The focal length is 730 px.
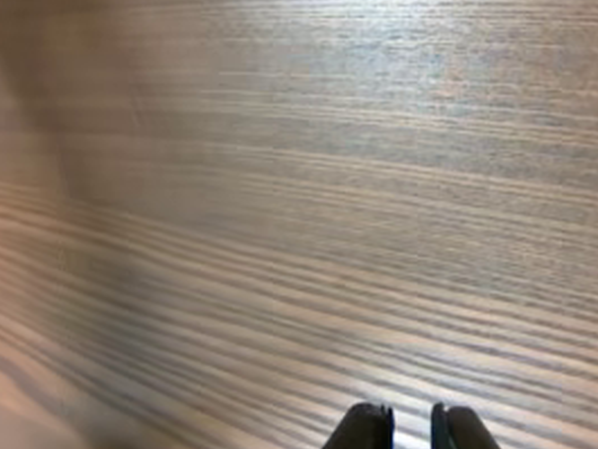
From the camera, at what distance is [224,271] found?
0.361 meters

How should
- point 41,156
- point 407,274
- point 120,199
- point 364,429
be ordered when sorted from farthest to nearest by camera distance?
point 41,156 → point 120,199 → point 407,274 → point 364,429

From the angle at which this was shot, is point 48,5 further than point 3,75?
No

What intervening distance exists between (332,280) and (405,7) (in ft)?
0.390

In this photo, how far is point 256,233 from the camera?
34.4 centimetres

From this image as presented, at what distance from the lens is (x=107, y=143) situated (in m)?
0.404

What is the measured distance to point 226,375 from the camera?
0.372 metres

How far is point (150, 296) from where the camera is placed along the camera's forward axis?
40.1 centimetres

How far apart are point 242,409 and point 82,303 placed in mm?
127

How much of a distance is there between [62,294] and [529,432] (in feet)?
0.949

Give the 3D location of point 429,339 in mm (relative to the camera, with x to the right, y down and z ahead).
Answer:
(53, 46, 291)

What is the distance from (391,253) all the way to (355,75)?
7.4 centimetres

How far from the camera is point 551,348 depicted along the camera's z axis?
0.258 metres

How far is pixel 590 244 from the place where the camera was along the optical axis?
0.793ft

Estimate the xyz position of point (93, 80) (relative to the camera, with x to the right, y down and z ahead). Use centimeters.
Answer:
(-10.7, -7.7, 40.3)

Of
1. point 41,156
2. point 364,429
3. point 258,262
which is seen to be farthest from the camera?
point 41,156

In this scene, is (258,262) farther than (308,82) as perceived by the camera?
Yes

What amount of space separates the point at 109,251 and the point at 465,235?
0.718 feet

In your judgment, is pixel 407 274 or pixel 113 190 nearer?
pixel 407 274

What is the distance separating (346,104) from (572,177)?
99 millimetres

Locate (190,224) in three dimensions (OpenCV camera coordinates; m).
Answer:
(-0.051, -0.001, 0.371)

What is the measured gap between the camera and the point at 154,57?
369 mm

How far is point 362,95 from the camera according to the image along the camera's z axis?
29.3 cm
